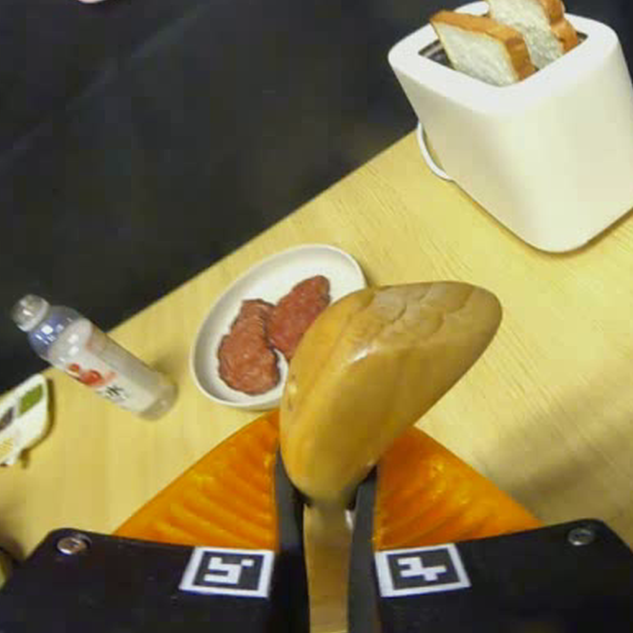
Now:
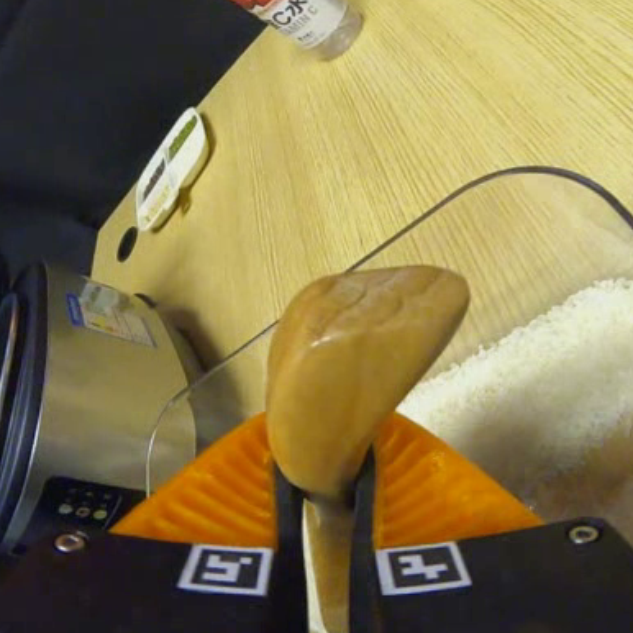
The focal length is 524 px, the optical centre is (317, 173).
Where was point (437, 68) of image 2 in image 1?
hidden
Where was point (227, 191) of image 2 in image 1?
[51, 480]
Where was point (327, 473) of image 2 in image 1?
on the gripper
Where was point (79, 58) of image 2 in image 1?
out of view
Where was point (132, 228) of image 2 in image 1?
out of view
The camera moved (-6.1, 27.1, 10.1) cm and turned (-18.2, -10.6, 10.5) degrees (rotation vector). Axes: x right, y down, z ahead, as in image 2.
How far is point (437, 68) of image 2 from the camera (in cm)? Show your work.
Match in image 1: hidden, so can't triangulate
Depth: about 36.3 cm
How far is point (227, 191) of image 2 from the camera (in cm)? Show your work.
Match in image 1: (51, 480)
Lens distortion: too large to triangulate
Depth: about 53.2 cm
